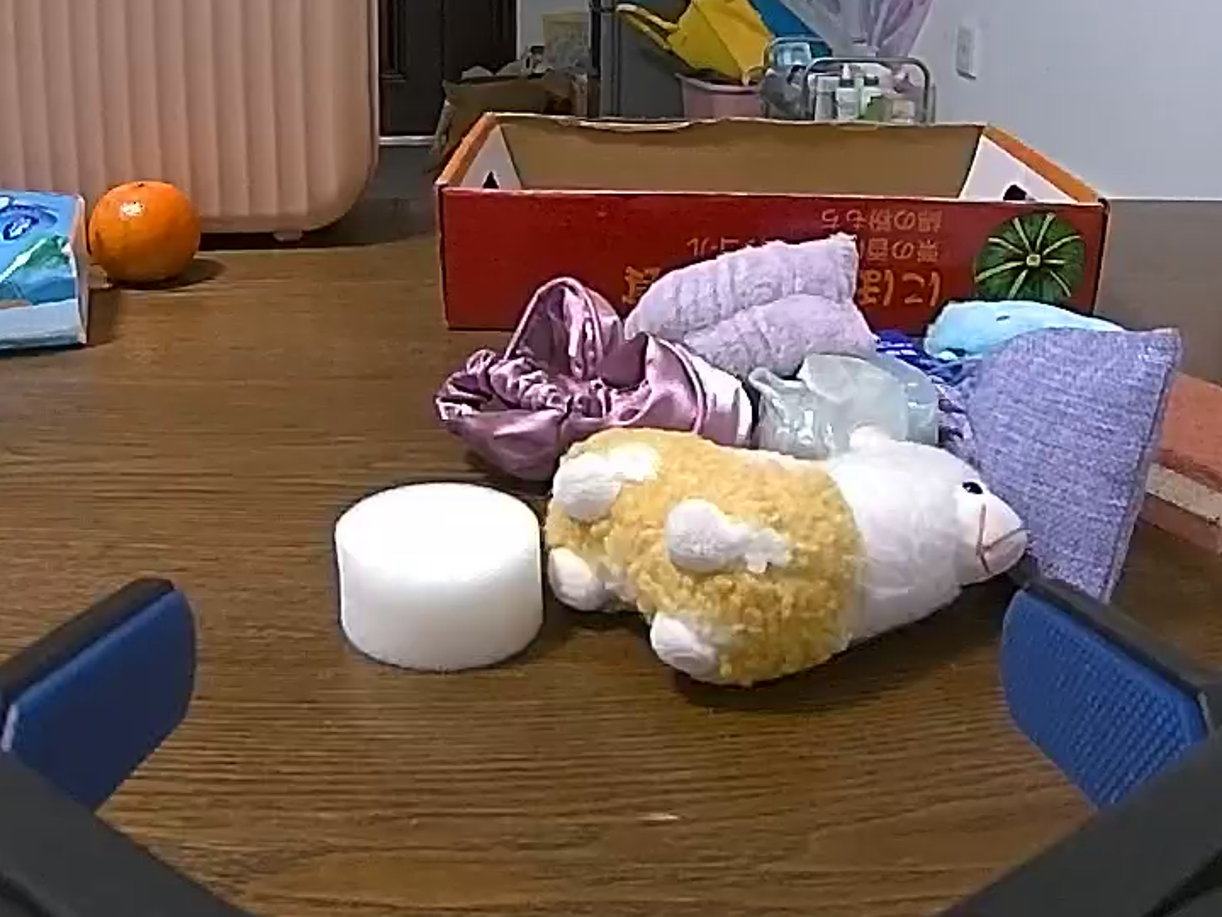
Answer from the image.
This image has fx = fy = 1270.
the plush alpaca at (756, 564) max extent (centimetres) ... 13.5
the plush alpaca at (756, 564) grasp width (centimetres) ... 5.9
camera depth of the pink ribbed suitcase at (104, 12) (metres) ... 0.711
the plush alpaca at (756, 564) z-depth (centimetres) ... 31.5
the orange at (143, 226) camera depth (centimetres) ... 67.7
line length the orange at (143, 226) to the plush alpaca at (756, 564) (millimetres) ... 478
